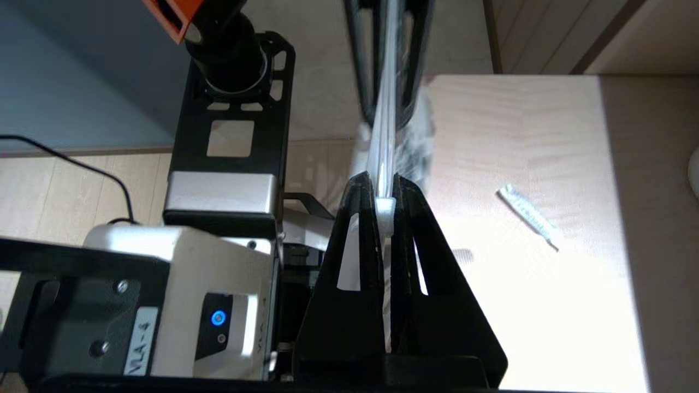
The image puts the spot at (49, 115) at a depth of 1067 mm.
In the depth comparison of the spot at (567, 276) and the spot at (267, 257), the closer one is the spot at (567, 276).
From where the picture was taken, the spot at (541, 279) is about 301 mm away.
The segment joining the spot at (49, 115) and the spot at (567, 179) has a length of 1365 mm.
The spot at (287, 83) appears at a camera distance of 508 mm.
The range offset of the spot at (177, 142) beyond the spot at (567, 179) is 158 mm.
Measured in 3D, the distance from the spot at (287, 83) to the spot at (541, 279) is 405 mm.
